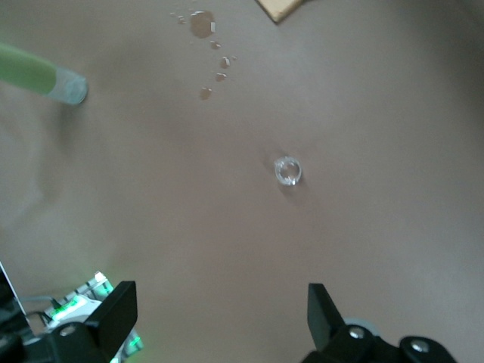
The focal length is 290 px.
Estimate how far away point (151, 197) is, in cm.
65.1
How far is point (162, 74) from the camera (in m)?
0.640
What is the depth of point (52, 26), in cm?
71.4
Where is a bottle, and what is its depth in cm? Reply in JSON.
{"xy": [23, 68], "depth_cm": 54.6}
